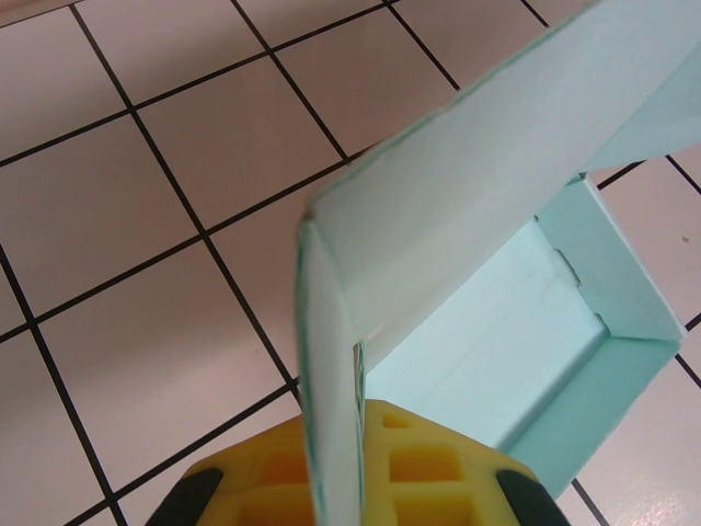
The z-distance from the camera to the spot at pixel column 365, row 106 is 0.29 m.
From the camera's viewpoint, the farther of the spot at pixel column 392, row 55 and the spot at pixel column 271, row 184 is the spot at pixel column 392, row 55.
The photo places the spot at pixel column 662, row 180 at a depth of 0.30 m.
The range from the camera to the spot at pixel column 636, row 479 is 0.23 m.
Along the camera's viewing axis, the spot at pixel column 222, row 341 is 0.23 m out.
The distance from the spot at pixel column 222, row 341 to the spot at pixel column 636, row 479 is 0.24 m.
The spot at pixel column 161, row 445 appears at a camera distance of 0.22 m.
